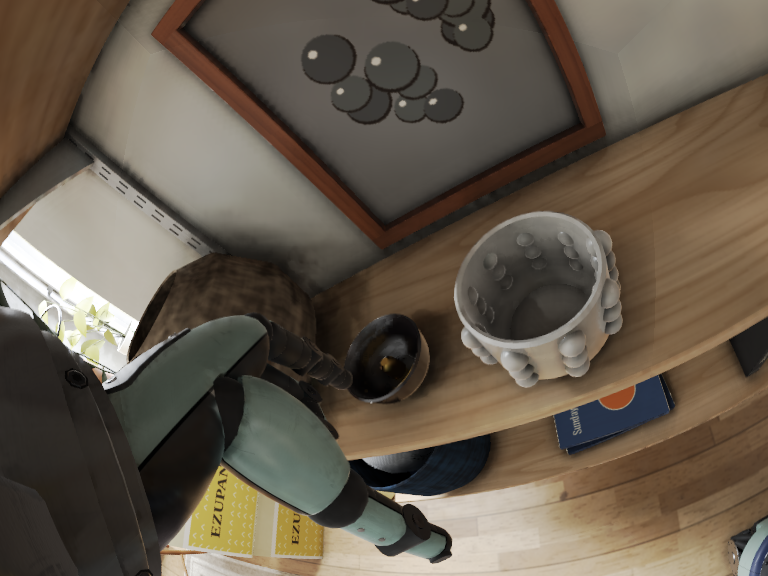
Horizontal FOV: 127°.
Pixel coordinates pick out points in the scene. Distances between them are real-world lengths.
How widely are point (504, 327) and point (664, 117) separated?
1.073ft

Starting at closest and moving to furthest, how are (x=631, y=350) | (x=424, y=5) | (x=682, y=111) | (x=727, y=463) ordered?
(x=631, y=350) < (x=424, y=5) < (x=682, y=111) < (x=727, y=463)

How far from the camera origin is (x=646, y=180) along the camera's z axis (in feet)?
0.82

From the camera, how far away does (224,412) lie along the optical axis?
0.216 ft

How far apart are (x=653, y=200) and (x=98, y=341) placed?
6.249 ft

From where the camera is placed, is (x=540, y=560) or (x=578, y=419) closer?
(x=578, y=419)

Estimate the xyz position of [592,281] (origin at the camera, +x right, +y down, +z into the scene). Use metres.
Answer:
(0.158, -0.005, 0.230)

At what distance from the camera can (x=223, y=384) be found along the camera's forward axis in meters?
0.07

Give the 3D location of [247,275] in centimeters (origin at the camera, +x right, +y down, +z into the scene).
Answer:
(-13.7, -1.3, 32.9)

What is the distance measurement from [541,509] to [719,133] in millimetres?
1037

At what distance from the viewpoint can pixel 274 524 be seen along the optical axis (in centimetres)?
105.2

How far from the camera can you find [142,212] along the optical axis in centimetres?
38.8

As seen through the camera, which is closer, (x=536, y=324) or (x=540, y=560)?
(x=536, y=324)

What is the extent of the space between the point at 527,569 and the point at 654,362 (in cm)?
98.3

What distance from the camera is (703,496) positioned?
0.52m

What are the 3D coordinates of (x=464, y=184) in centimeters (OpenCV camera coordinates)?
(8.8, -11.3, 35.8)

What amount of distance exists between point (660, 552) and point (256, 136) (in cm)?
125.4

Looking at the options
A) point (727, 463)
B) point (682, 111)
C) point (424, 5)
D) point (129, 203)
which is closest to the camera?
point (424, 5)

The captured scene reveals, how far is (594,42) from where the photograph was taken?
0.758ft

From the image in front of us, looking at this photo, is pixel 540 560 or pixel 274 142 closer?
pixel 274 142

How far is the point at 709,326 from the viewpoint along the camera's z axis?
163 mm

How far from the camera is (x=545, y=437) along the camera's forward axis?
580 millimetres

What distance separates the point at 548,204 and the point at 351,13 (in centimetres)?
26.0
